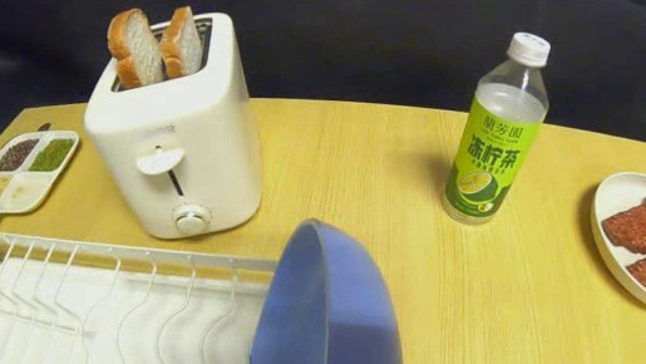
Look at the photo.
<question>From where the camera is, is the seasoning tray at pixel (25,171) the more distant one compared to the green-labelled bottle at pixel (494,132)? Return JSON.</question>
<answer>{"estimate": true}</answer>
<question>Any idea how far the white toaster at pixel (174,139) is from the seasoning tray at pixel (25,171), in inches? Return JSON.</question>
<answer>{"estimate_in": 13.3}</answer>
<question>How far away from the viewer does pixel (632,73) sit, in inches? Return JSON.</question>
<answer>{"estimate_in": 20.7}</answer>
<question>From the camera's point of view, is the white toaster at pixel (174,139) or pixel (223,231) farther away? Return JSON.</question>
<answer>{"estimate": "pixel (223,231)"}</answer>
<question>At what distance from the camera does pixel (87,127) appear, in inches? Return JSON.</question>
<answer>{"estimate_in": 10.8}</answer>
<question>which one is more distant pixel (193,142) or pixel (34,270)
Return JSON.</question>
<answer>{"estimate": "pixel (34,270)"}</answer>
<question>Pixel (161,359) or pixel (50,43): which one is farther away from the camera? Return JSON.</question>
<answer>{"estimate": "pixel (50,43)"}</answer>
